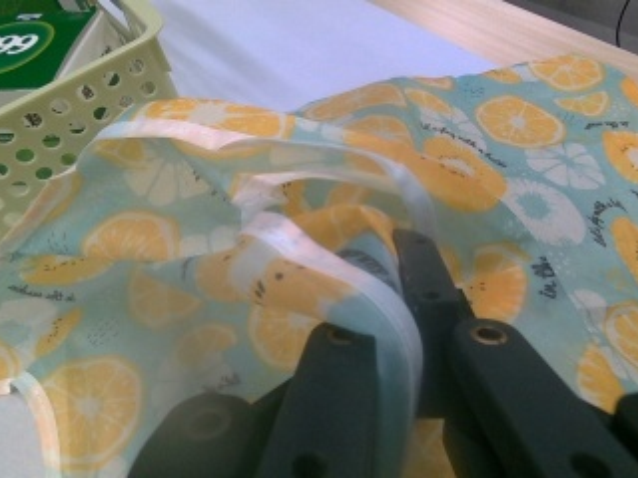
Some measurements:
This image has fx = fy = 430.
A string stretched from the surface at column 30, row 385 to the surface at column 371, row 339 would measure 0.217 m.
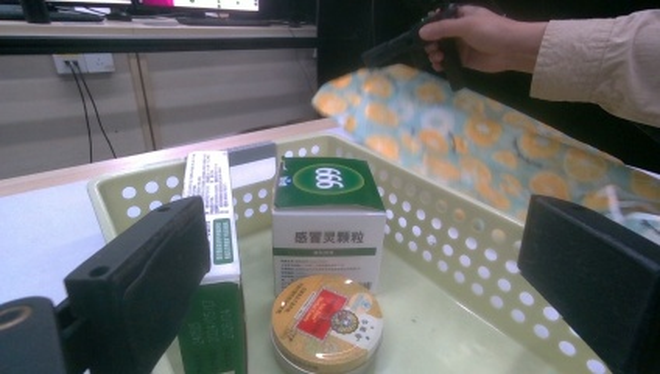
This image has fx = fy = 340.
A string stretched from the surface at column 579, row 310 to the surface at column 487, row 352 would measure 0.176 m.
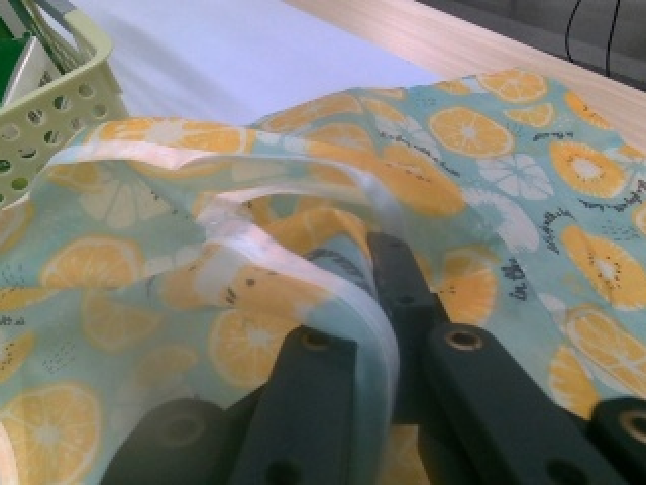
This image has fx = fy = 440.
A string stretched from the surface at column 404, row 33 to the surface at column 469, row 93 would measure 0.124 m.
